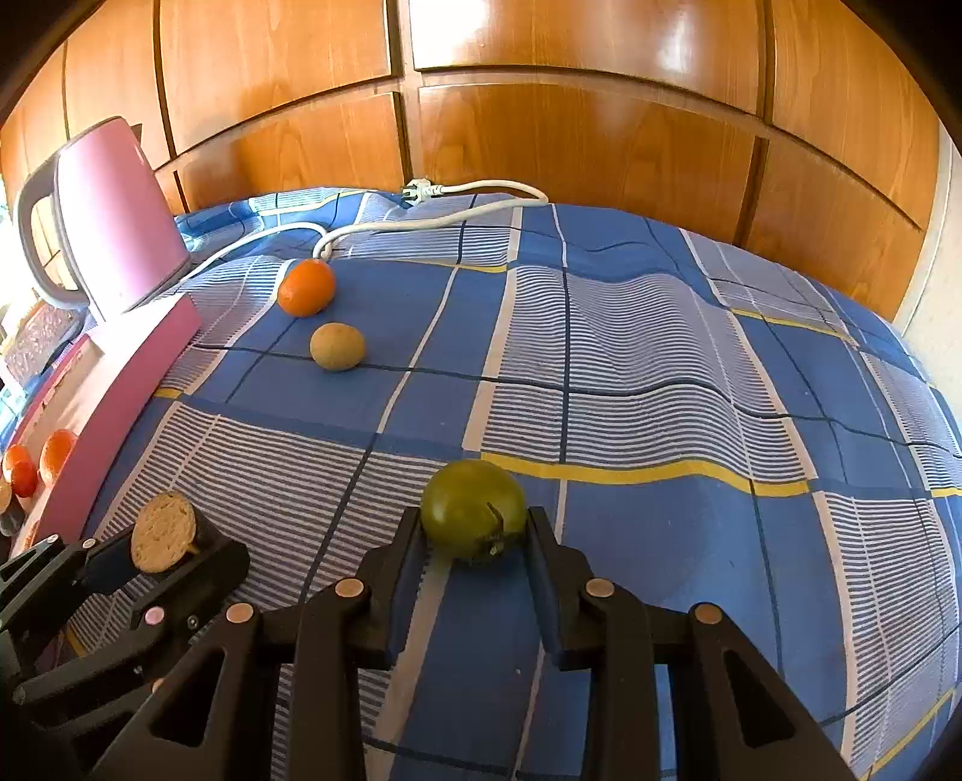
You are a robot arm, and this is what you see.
Towing the green fruit at (472, 505) and the smaller pale yellow round fruit at (335, 343) away from the lens together, is the green fruit at (472, 505) the trailing one?
Answer:
yes
If depth is the z coordinate along the optical axis, pointing away from the lens, is the depth of the green fruit at (472, 505) higher than that of the smaller pale yellow round fruit at (335, 343)?
Answer:
no
